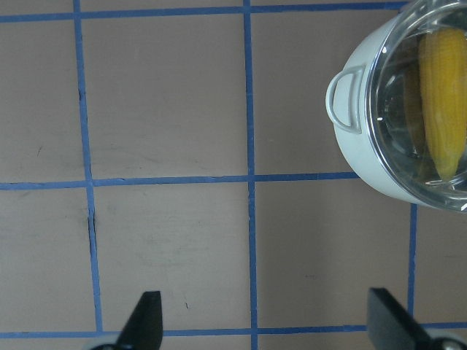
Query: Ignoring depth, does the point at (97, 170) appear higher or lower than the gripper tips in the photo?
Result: higher
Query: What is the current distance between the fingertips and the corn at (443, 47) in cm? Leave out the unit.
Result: 38.1
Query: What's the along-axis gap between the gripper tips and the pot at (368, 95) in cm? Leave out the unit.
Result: 21.5
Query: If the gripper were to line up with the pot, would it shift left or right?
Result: right
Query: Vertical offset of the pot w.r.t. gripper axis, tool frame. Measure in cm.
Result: up by 12.3
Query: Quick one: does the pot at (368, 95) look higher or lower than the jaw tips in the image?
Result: higher
